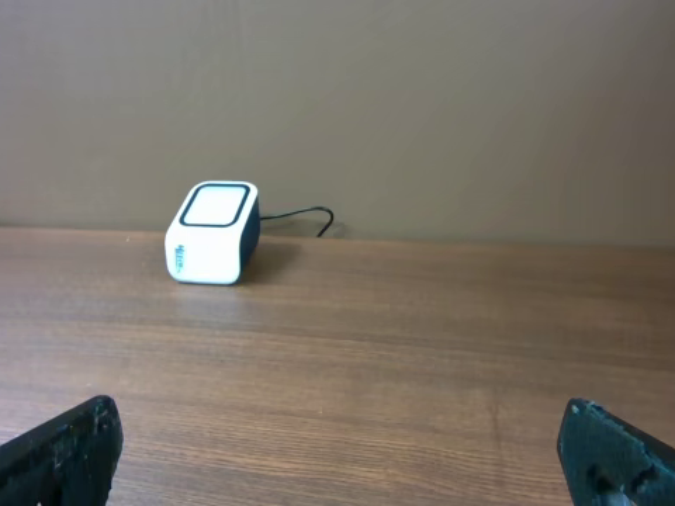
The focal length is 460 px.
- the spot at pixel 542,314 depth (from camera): 45 cm
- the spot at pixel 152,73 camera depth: 59 cm
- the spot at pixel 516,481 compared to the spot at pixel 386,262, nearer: The spot at pixel 516,481
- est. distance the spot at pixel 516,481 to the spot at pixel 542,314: 21 cm
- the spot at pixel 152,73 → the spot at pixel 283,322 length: 38 cm
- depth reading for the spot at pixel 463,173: 58 cm
